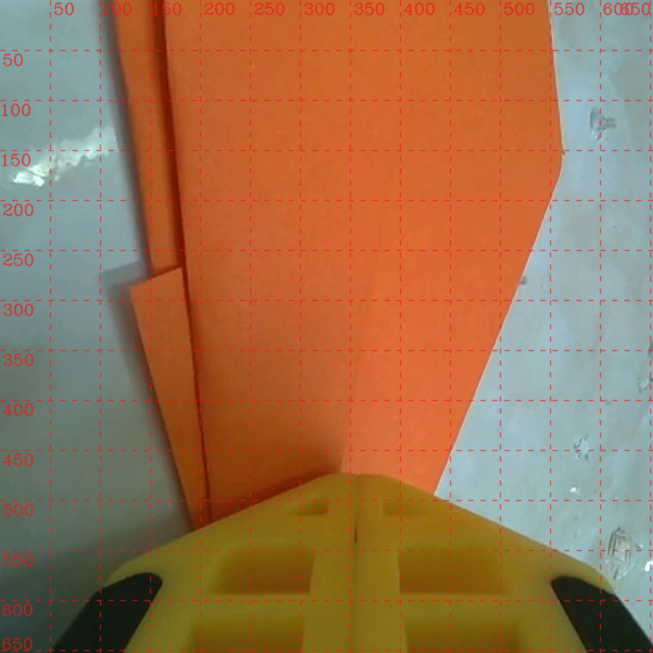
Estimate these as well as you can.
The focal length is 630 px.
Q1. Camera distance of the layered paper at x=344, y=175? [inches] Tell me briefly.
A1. Around 3.6 inches.

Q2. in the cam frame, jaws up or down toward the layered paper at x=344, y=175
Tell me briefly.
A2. The gripper should go up.

